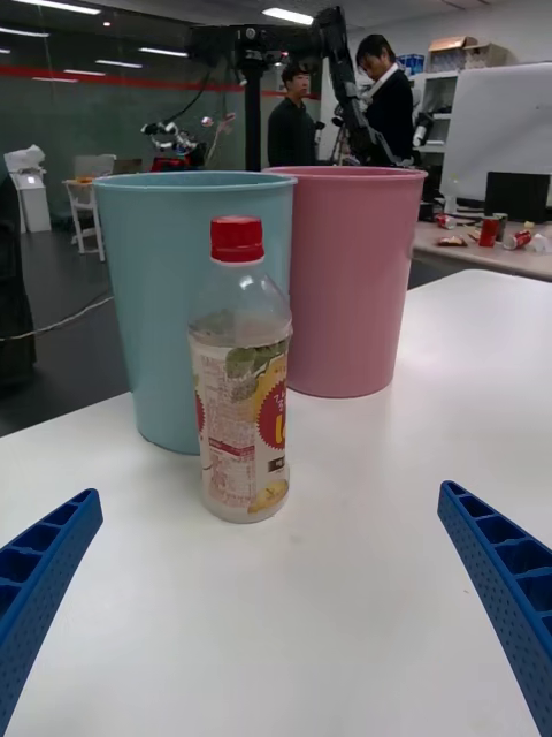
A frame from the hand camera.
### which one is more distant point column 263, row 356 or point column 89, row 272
Point column 89, row 272.

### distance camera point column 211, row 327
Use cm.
Approximately 26.7 cm.

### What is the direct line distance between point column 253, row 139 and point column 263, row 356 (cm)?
Approximately 76.5 cm.

